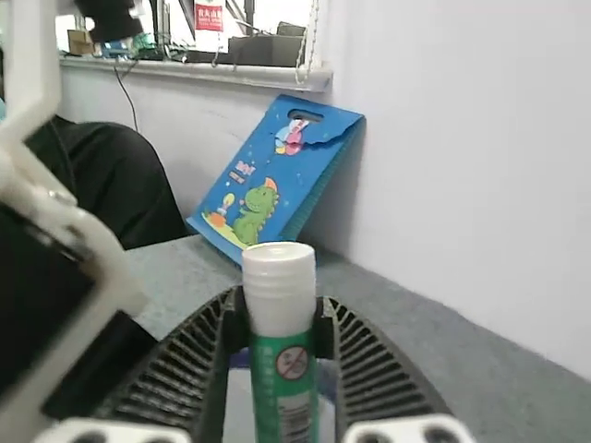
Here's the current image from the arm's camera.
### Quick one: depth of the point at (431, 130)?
525 mm

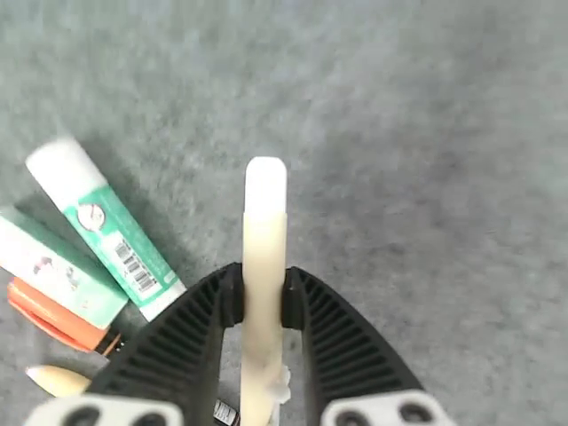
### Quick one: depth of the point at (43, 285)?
151 mm

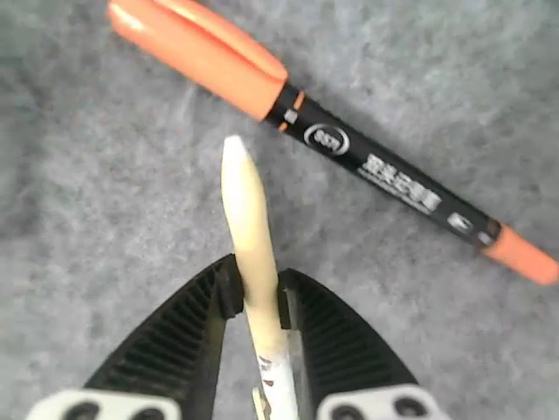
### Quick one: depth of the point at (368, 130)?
108 mm

